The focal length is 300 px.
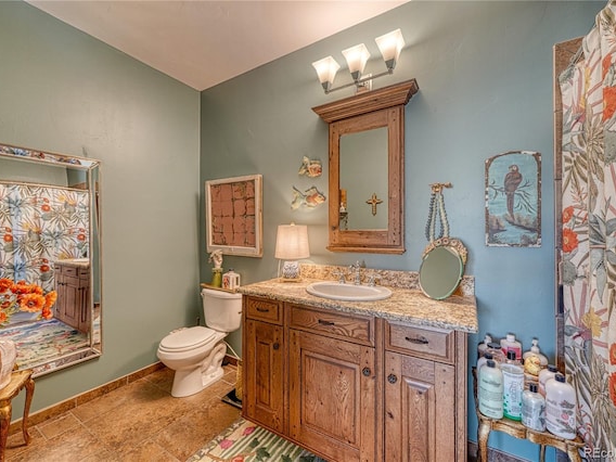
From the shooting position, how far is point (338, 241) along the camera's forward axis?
82.7 inches

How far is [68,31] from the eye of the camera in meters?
2.09

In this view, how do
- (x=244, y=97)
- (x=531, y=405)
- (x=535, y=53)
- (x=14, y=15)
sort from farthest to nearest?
1. (x=244, y=97)
2. (x=14, y=15)
3. (x=535, y=53)
4. (x=531, y=405)

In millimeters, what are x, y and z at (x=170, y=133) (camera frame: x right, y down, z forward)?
(-1256, -889, 2716)

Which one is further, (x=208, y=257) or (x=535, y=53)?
(x=208, y=257)

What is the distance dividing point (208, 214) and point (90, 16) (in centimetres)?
163

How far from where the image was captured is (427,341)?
52.4 inches

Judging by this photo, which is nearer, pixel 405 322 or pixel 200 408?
pixel 405 322

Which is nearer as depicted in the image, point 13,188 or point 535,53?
point 535,53

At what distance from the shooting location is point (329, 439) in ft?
5.10

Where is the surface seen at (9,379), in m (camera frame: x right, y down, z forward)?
(-1.62, 0.80, 1.61)

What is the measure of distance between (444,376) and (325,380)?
0.59 m

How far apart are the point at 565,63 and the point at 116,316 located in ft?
10.7

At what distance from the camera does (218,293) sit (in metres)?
2.49

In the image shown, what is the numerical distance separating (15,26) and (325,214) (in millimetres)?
2306

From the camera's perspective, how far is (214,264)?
287 cm

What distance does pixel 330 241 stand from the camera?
213 cm

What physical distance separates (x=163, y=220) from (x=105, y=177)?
22.2 inches

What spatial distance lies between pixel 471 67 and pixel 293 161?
4.22ft

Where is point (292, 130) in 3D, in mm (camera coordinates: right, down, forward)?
(-124, -792, 2343)

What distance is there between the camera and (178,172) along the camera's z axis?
279 centimetres

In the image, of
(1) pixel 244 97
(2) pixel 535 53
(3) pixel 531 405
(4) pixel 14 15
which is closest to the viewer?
(3) pixel 531 405

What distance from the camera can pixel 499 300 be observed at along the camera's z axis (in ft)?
5.28
